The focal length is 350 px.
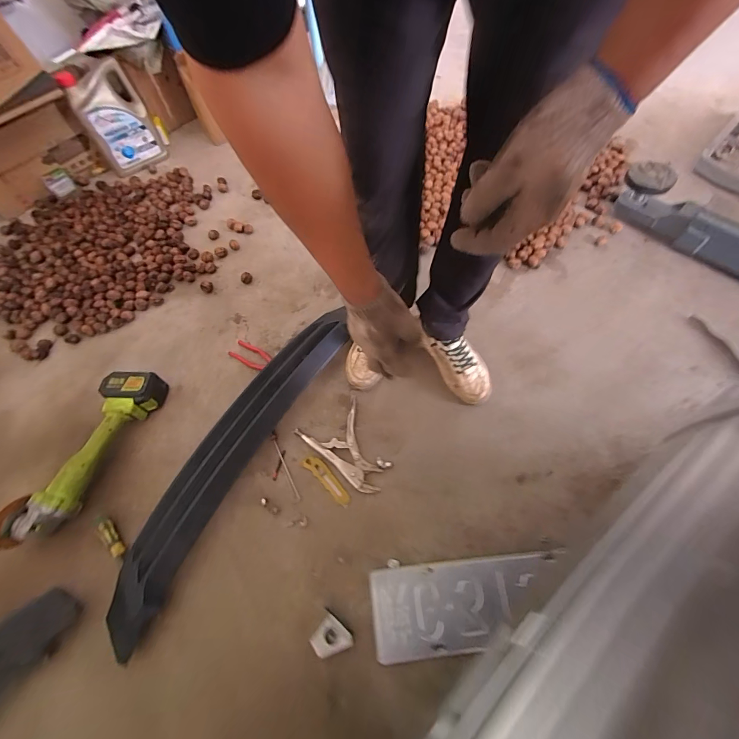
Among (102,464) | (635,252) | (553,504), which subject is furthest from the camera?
(635,252)

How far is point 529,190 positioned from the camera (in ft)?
0.966

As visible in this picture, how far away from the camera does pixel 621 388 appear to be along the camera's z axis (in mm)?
822

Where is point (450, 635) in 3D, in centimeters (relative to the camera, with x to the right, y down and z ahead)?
(14.0, 45.8, 60.2)

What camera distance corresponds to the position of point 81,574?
26.79 inches

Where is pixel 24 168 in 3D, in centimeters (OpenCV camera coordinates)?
(-113.4, -66.1, 114.7)

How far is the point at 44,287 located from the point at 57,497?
68.9cm

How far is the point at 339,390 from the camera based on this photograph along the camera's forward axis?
860 millimetres

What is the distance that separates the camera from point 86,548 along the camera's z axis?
70.6 cm

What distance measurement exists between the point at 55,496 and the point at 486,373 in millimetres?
921

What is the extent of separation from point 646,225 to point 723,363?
0.437 metres

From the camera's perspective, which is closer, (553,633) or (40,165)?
(553,633)

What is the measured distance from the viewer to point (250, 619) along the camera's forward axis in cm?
63.9

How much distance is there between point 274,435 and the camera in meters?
0.790

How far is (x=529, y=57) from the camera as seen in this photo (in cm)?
35.4

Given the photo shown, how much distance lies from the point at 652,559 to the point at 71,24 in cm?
200.3

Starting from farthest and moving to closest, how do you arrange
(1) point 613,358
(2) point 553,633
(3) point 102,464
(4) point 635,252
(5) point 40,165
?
(5) point 40,165 → (4) point 635,252 → (1) point 613,358 → (3) point 102,464 → (2) point 553,633

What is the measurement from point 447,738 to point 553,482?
1.770 ft

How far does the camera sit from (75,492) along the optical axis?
2.312 feet

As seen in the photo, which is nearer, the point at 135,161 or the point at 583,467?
the point at 583,467

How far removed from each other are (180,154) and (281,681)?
5.346ft

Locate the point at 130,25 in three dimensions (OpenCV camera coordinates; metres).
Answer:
(-0.767, -1.102, 1.119)
